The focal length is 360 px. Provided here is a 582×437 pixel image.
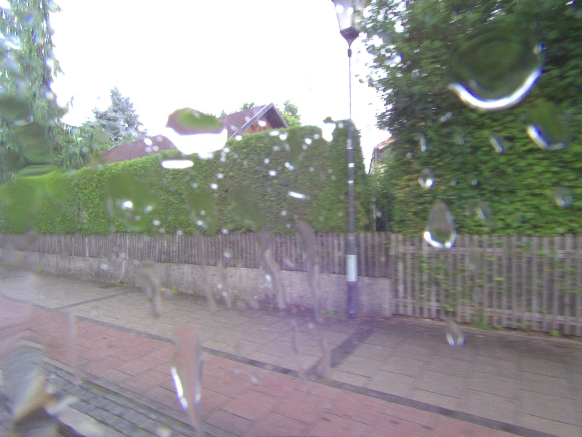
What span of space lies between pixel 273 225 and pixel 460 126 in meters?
2.87

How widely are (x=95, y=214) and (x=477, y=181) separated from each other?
26.7 ft

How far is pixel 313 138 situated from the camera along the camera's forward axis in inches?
199

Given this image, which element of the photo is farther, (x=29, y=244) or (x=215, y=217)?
(x=29, y=244)

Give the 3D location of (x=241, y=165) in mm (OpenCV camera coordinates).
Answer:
(-803, -830, 5807)

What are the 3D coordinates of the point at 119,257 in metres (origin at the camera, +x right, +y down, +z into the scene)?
(-3.88, 0.84, 8.06)

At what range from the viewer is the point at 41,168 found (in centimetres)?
1476

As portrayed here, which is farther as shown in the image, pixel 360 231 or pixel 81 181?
pixel 81 181

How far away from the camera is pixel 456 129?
13.3 ft

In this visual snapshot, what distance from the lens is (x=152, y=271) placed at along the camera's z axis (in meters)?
7.25

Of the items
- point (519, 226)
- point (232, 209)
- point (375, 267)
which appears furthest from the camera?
point (232, 209)

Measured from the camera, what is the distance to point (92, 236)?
8.72 m

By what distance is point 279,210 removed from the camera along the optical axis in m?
5.44

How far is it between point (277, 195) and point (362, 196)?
1.28m

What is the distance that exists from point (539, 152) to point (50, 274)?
1073cm

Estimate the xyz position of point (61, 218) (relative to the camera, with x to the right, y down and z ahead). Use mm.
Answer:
(-6064, -5, 9484)

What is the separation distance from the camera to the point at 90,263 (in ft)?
28.8

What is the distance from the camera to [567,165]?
3.63m

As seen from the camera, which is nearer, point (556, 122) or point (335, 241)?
point (556, 122)

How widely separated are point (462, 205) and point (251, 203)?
307cm

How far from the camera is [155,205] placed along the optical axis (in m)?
7.26

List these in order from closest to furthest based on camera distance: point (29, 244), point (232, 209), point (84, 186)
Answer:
point (232, 209) < point (84, 186) < point (29, 244)

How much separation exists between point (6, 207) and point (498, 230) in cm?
1516
